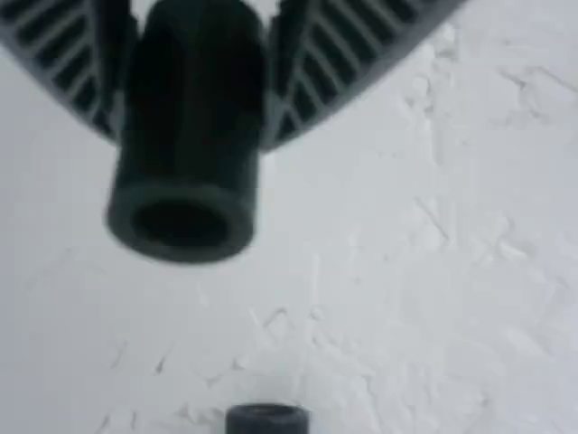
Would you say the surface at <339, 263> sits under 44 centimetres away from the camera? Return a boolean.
true

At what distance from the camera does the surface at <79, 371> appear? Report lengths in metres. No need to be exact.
0.20 metres

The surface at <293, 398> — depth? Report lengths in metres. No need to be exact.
0.21 metres

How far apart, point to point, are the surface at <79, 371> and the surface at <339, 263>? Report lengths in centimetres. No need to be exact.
14 centimetres

